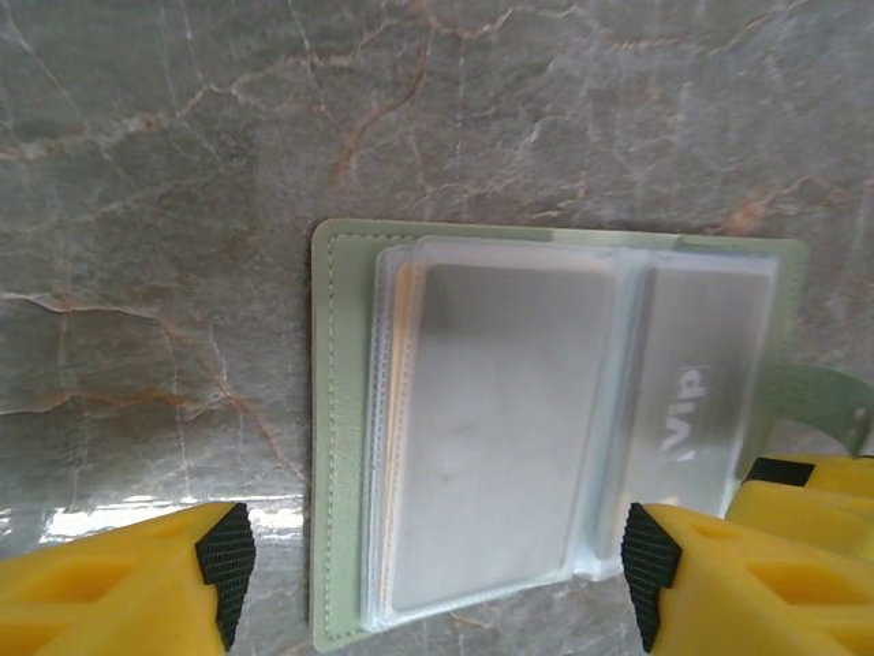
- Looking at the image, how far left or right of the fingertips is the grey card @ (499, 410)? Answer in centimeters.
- Right: 1.5 centimeters.
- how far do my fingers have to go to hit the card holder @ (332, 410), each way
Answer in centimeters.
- Left: 2.4 centimeters, up: 0.2 centimeters, forward: 3.2 centimeters.
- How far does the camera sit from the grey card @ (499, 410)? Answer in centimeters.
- Roughly 13.6 centimeters.
